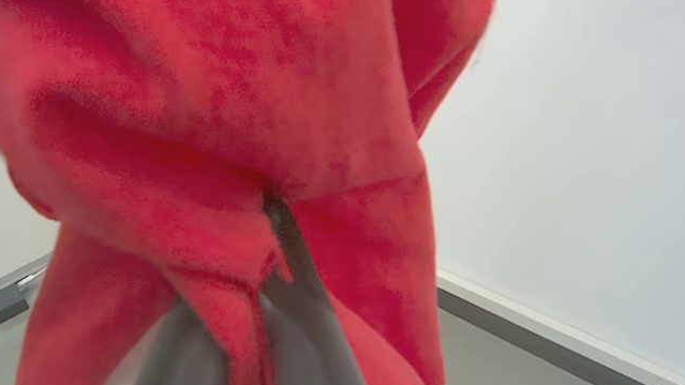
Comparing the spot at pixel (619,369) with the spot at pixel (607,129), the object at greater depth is the spot at pixel (619,369).
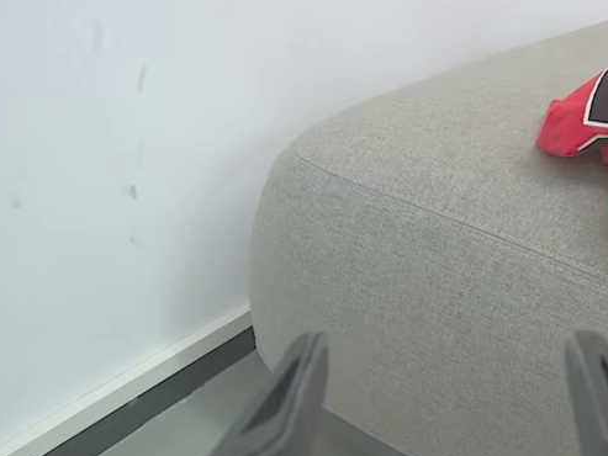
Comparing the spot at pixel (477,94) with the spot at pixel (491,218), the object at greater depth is the spot at pixel (477,94).
